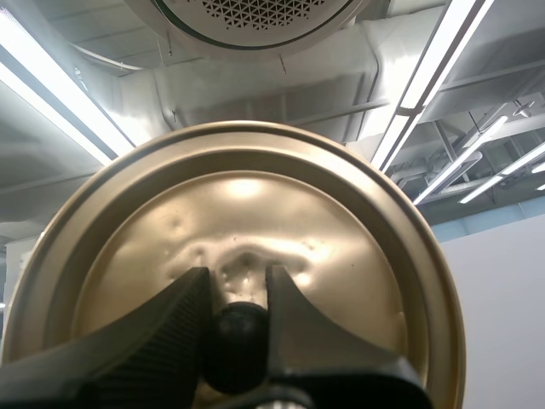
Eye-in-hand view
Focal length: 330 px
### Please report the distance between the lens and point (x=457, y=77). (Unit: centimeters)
221.7 cm

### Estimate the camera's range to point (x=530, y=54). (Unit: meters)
2.183 m

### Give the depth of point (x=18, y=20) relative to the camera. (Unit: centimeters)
117.9 cm

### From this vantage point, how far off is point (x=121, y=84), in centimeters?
198.8 cm

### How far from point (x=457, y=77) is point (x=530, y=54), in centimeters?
49.0 cm

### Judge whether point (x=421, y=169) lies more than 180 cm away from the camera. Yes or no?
yes

